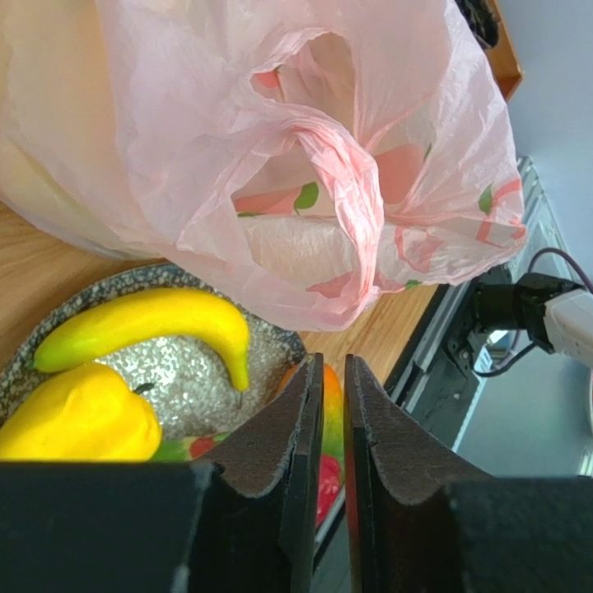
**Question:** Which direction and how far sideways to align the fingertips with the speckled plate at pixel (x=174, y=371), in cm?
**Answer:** Around 12.2 centimetres to the left.

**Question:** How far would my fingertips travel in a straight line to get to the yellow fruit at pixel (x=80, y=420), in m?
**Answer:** About 0.202 metres from the yellow fruit at pixel (x=80, y=420).

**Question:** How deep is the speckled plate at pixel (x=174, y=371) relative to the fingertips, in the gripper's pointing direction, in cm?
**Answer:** Close to 13.5 centimetres.

